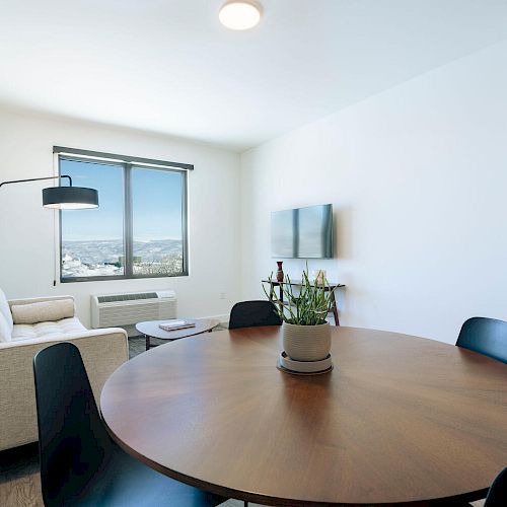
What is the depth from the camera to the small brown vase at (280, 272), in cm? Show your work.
Edges: (280, 260), (280, 282)
Physical size across the line of sight: about 27.9 cm
Size in pixels = 282 - 260 = 22 px
Focal length: about 360 px
Depth = focal length * physical size / size in pixels = 360 * 27.9 / 22 = 456.5 cm
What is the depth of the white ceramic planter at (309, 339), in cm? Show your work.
Edges: (282, 342), (331, 342)
Physical size across the line of sight: about 17.4 cm
Size in pixels = 331 - 282 = 49 px
Depth = focal length * physical size / size in pixels = 360 * 17.4 / 49 = 127.8 cm
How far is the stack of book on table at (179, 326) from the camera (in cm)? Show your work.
Edges: (159, 328), (194, 323)
Physical size across the line of sight: about 33.2 cm
Size in pixels = sqrt((194 - 159)^2 + (328 - 323)^2) = 35 px
Depth = focal length * physical size / size in pixels = 360 * 33.2 / 35 = 341.5 cm
